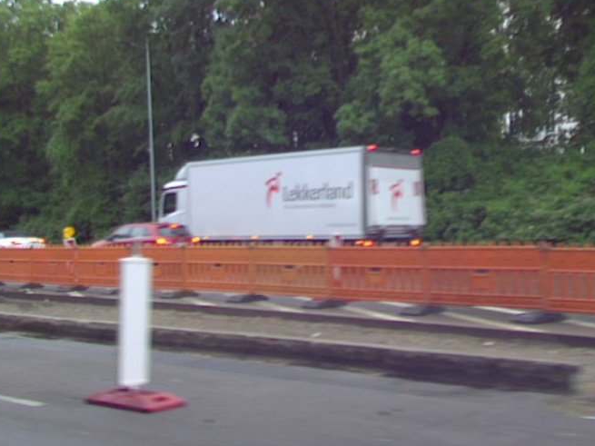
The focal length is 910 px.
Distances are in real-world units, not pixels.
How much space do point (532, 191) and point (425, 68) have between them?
5.54 meters

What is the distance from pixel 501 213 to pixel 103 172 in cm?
2621

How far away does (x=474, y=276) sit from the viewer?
14.0 metres

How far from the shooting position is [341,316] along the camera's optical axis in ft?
47.9

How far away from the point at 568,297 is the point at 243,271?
706cm

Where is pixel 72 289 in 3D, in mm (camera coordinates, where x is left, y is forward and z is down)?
(5465, 22037, 1568)

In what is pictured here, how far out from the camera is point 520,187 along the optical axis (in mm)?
29481

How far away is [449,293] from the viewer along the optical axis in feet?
47.1

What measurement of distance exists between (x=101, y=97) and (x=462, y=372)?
137 ft

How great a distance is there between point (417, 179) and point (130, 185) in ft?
74.2

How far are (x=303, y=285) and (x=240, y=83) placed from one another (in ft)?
71.4

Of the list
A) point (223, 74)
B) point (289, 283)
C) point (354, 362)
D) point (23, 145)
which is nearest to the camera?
point (354, 362)

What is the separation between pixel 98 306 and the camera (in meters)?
19.6

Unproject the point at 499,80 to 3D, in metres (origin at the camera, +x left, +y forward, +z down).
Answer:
(-7.94, 35.51, -5.42)

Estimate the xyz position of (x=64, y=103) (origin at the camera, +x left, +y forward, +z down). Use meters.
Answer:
(14.40, 56.41, -7.23)

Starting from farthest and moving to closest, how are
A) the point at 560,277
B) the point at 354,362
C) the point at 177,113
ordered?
the point at 177,113, the point at 560,277, the point at 354,362

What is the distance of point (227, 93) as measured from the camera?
116ft

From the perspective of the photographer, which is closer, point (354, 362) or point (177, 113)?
point (354, 362)

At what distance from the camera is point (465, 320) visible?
13469mm

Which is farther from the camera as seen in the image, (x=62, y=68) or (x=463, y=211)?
(x=62, y=68)

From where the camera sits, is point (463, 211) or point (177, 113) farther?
point (177, 113)

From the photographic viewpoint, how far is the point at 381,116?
3187 cm

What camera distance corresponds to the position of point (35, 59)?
186 ft
